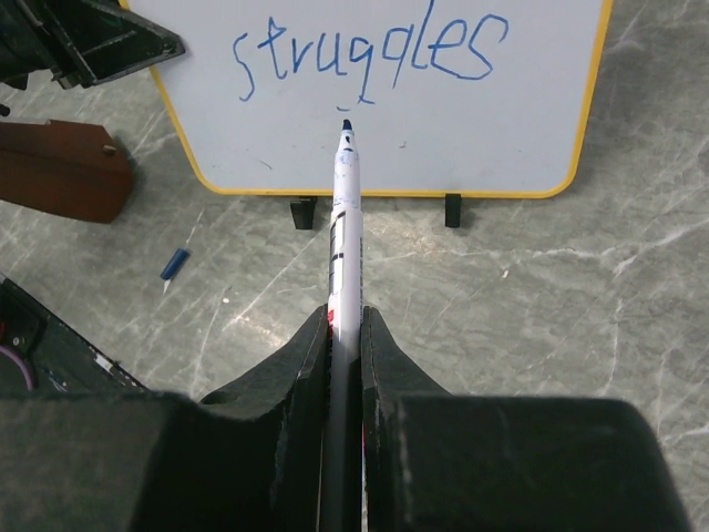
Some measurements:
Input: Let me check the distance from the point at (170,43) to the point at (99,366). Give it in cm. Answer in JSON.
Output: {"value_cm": 39}
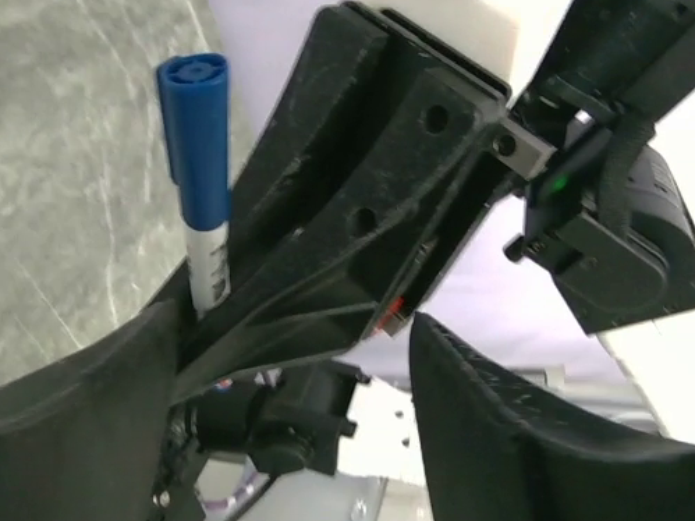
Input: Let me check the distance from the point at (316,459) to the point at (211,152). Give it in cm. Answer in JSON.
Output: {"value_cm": 35}
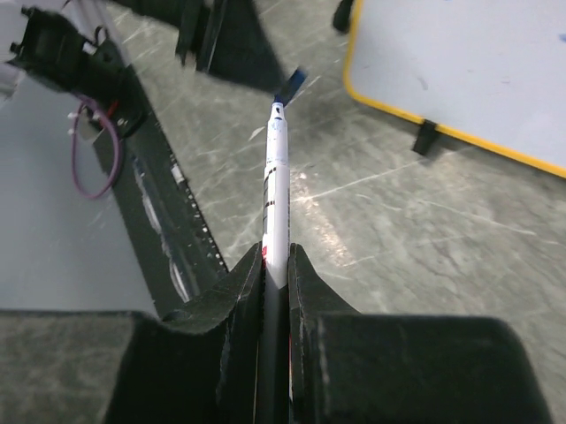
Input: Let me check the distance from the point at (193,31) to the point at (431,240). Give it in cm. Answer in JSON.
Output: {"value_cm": 26}
